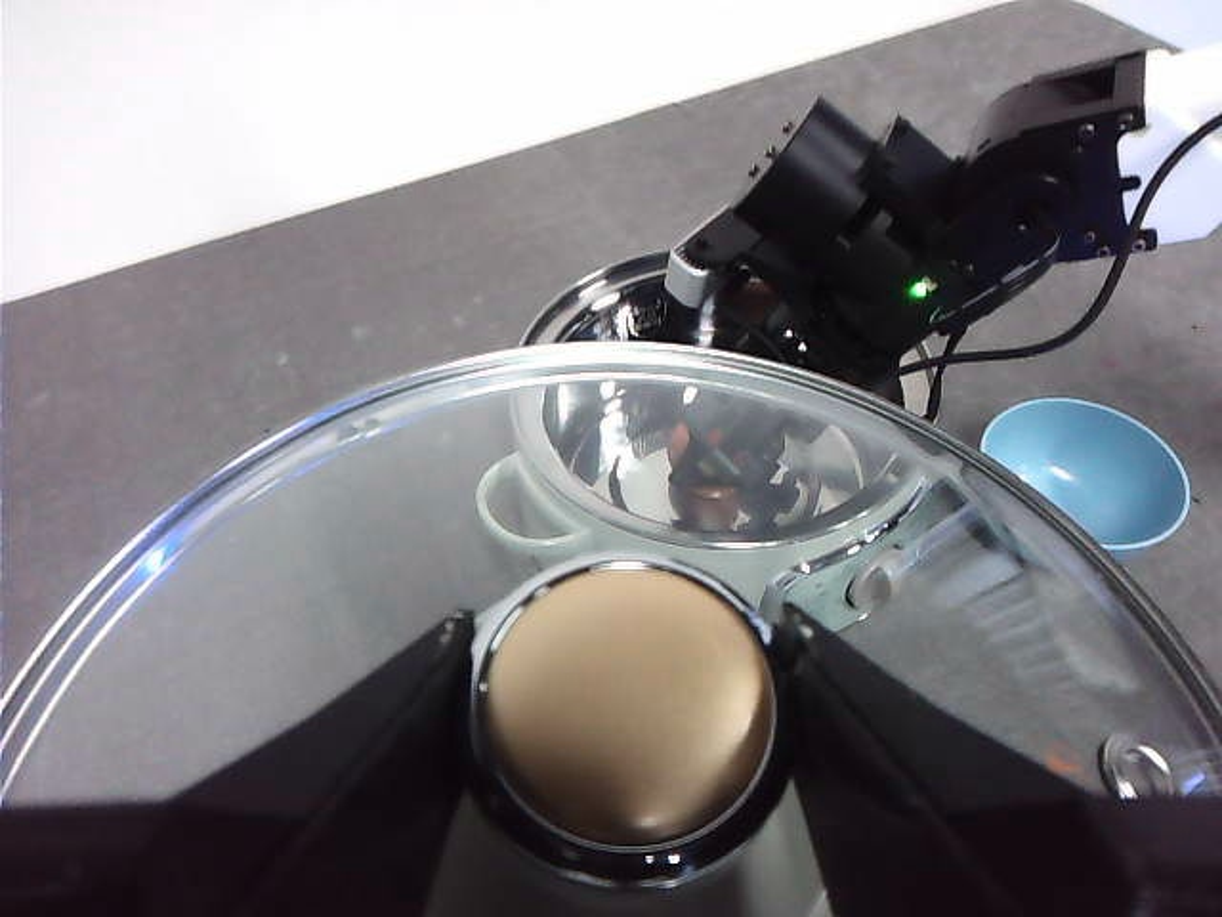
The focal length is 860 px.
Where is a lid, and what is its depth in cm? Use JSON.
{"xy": [384, 575], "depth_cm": 19.6}
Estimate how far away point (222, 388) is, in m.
0.703
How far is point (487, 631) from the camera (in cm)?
11.3
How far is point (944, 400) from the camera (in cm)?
64.6
